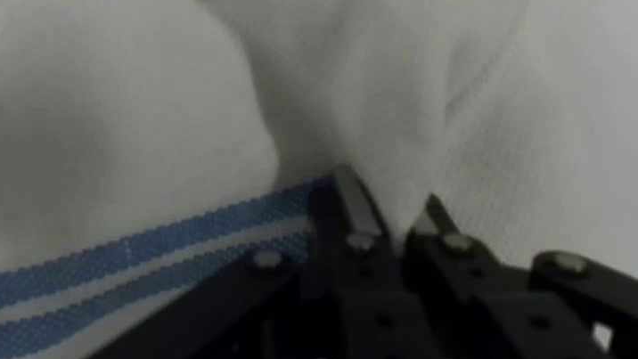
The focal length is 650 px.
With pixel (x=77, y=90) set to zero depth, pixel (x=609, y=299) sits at -2.7 cm.
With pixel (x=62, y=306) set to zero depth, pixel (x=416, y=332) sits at -5.8 cm.
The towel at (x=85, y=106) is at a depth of 14.7 cm.
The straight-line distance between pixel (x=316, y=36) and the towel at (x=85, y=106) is 5.6 cm.
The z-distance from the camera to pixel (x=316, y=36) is 15.2 cm.
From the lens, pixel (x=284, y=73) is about 15.6 cm away.
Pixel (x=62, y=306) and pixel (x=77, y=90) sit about 5.3 cm from each other.
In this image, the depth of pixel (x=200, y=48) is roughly 15.3 cm.
